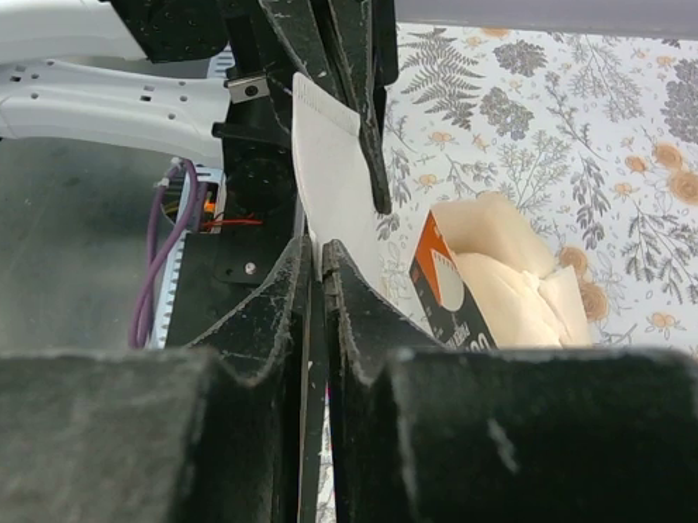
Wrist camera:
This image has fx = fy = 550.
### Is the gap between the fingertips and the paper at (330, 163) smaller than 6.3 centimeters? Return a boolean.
True

